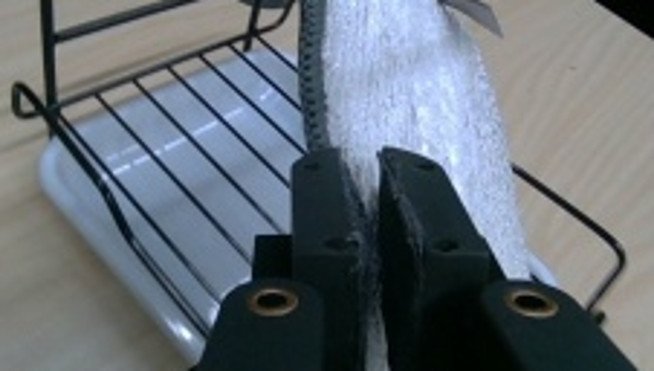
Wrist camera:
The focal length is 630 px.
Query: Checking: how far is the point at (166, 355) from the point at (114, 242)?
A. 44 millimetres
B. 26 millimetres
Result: A
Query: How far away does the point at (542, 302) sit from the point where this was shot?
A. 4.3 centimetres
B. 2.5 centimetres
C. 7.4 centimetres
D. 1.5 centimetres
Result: C
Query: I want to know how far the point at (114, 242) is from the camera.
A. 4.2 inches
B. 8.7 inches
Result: B
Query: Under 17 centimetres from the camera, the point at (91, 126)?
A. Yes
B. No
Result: B
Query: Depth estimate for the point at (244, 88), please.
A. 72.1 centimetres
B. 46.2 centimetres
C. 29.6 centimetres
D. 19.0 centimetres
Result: C
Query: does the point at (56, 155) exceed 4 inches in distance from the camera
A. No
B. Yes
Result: B
